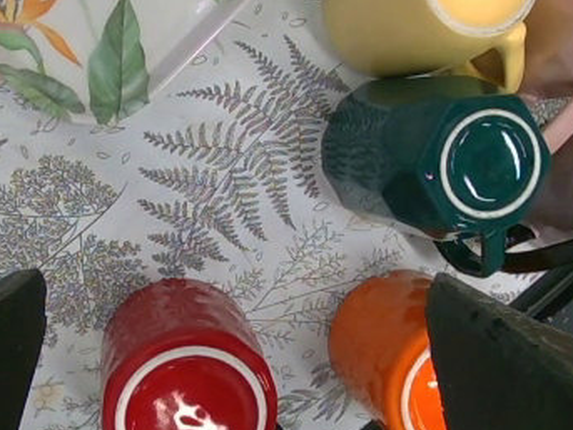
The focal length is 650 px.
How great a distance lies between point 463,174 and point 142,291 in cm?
18.3

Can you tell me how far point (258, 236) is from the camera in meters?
0.38

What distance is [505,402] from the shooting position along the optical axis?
0.355 ft

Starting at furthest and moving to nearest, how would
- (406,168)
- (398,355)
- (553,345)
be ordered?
(398,355) → (406,168) → (553,345)

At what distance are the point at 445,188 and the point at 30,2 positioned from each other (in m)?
0.23

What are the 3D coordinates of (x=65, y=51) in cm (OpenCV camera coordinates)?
(-11.7, -8.7, 33.7)

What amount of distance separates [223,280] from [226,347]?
86mm

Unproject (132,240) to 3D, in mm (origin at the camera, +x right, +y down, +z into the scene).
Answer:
(-87, 14, 363)

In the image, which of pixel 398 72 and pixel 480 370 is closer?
pixel 480 370

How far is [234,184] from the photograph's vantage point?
0.37 metres

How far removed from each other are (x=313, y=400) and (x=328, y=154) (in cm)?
15.1

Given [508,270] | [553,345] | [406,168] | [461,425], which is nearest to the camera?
[553,345]

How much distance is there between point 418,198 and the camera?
0.945 feet

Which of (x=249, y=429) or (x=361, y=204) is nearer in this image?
(x=249, y=429)

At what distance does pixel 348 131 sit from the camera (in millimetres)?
344

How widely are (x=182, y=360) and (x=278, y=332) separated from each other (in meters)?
0.11

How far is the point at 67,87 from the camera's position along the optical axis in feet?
1.12

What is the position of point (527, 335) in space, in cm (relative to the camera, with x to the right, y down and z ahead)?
(3.8, 1.9, 10.7)

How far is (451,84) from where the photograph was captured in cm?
29.8

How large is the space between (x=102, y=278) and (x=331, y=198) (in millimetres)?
140

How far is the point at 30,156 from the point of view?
1.126 ft

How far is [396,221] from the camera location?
1.040ft

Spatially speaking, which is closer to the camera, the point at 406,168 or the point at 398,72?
the point at 406,168
